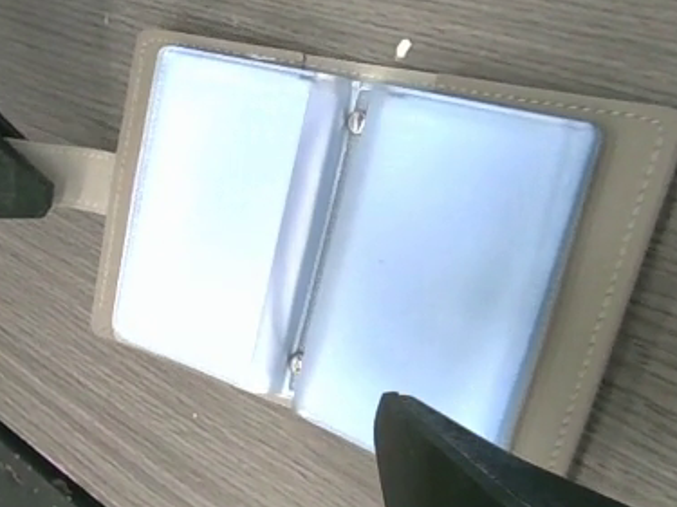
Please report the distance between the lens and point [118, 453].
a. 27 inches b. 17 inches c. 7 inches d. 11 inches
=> d. 11 inches
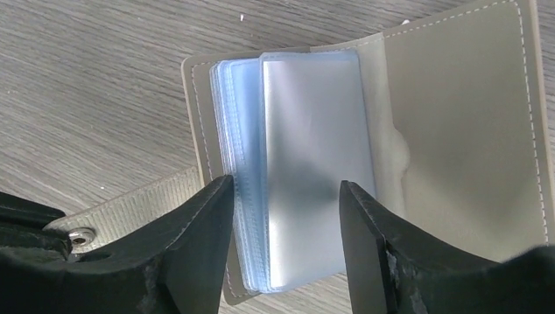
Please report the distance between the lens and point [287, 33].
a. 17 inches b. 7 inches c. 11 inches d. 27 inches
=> b. 7 inches
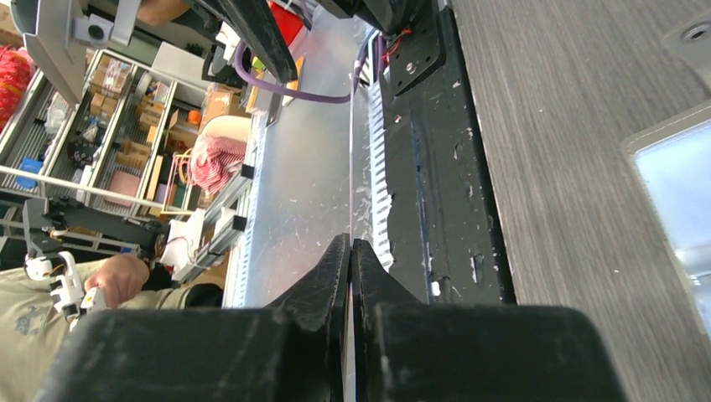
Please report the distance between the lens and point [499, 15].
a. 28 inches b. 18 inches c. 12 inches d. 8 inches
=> c. 12 inches
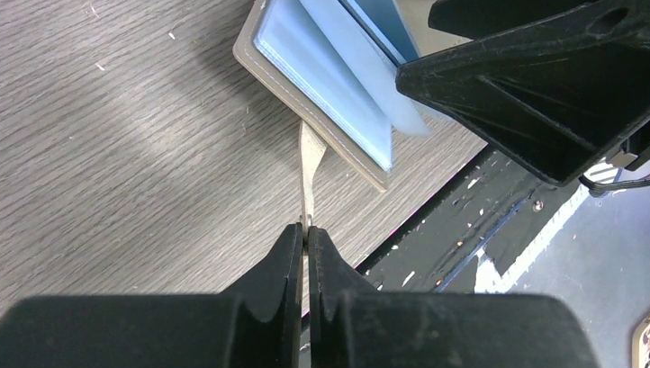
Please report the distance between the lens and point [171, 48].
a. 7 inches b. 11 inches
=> a. 7 inches
